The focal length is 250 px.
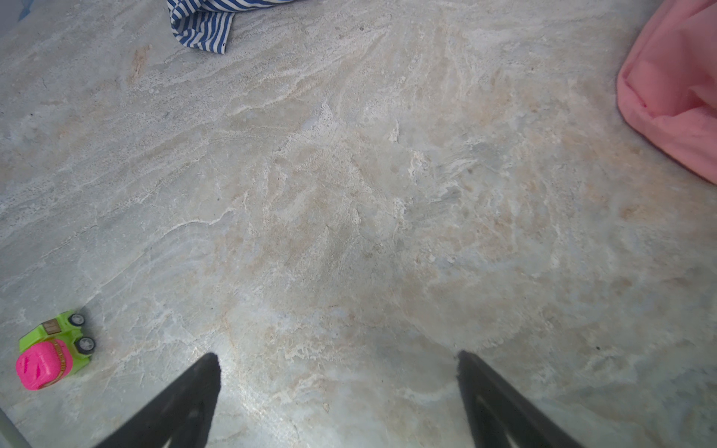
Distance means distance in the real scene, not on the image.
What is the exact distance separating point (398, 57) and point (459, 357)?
11.26 inches

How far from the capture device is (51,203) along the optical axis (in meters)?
0.256

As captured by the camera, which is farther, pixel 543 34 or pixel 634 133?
pixel 543 34

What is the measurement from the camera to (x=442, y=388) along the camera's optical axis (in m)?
0.192

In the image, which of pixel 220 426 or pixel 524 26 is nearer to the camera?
pixel 220 426

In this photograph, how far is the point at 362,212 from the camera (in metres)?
0.234

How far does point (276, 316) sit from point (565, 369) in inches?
9.01

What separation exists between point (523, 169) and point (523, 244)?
0.069 meters

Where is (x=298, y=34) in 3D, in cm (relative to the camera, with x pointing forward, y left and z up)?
(29.9, 5.1, 21.0)

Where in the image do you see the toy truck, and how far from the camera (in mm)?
(54, 349), 188 mm

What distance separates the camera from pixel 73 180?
10.32 inches

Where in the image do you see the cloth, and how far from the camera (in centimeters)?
[201, 27], 30.4 centimeters

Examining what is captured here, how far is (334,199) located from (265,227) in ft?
0.227

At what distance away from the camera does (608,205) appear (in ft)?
0.727

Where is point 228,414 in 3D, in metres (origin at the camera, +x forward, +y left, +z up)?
(0.195, 0.088, -0.140)

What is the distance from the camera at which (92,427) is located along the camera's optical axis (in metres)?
0.198

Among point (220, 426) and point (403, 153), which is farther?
point (403, 153)

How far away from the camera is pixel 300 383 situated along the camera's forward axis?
0.650ft

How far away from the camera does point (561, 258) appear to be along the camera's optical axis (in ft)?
0.695
